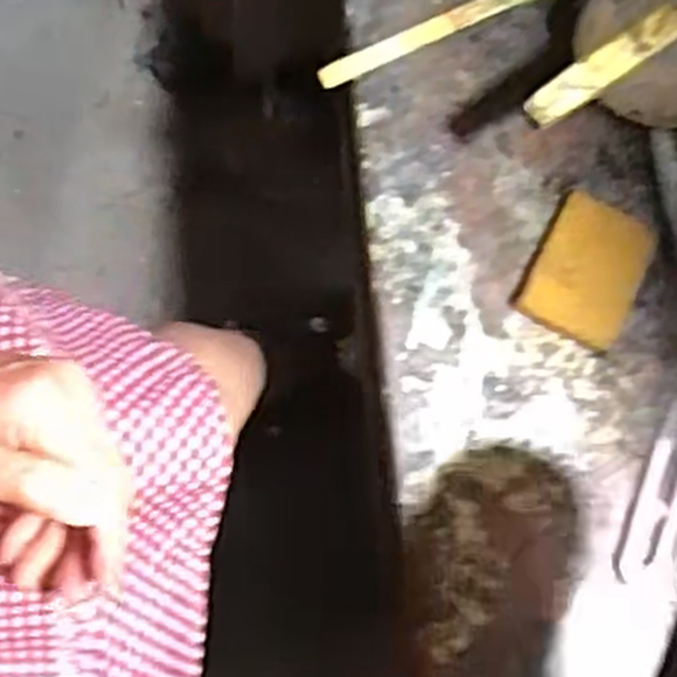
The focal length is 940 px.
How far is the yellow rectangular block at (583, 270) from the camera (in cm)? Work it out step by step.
Opposite edges: (621, 209), (558, 335)
Actual size ≈ 7.2 cm
Apparent size = √((621 − 558)² + (335 − 209)²) = 141 px
Depth = focal length × actual size / apparent size = 940 × 7.2 / 141 = 48.0 cm
